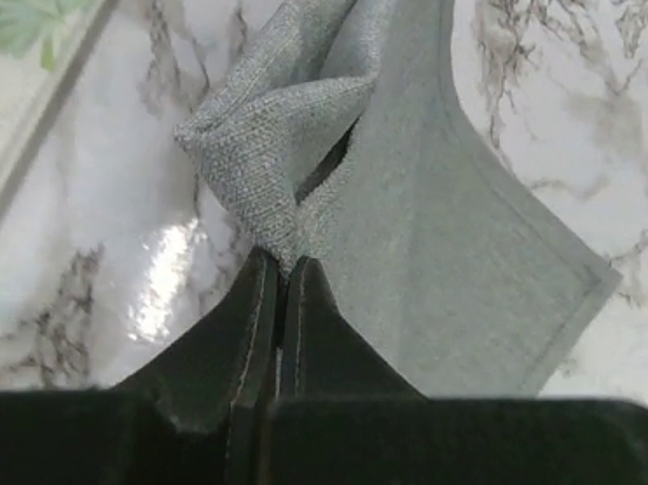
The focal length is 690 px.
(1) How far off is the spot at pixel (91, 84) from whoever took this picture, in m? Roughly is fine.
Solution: 0.33
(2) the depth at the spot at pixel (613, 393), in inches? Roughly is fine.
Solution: 14
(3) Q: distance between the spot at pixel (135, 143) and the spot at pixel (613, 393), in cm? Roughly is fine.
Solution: 27
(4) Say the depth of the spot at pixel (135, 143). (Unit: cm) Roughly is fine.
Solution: 33
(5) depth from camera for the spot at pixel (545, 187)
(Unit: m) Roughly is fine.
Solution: 0.38
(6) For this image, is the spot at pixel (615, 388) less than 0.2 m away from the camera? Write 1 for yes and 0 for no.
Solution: 0
